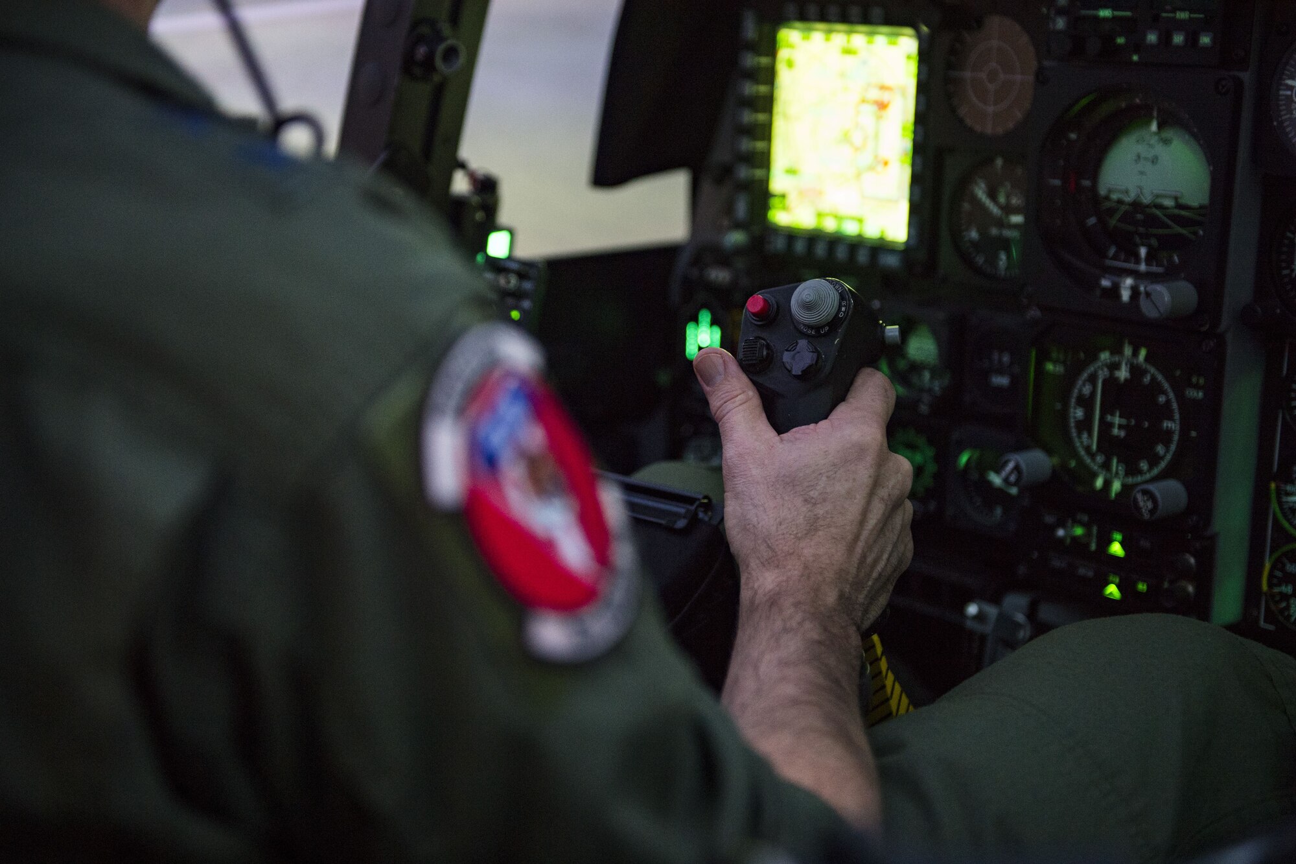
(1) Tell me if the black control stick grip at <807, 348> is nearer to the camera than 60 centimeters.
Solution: Nope
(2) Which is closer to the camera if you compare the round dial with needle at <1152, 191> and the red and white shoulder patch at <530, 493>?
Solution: The red and white shoulder patch
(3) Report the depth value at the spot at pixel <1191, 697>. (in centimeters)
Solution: Approximately 86.1 centimeters
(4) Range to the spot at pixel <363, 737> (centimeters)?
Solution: Approximately 65.4 centimeters
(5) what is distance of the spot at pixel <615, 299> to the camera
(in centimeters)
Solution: Approximately 162.0 centimeters
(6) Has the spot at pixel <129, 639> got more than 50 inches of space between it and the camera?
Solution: Nope
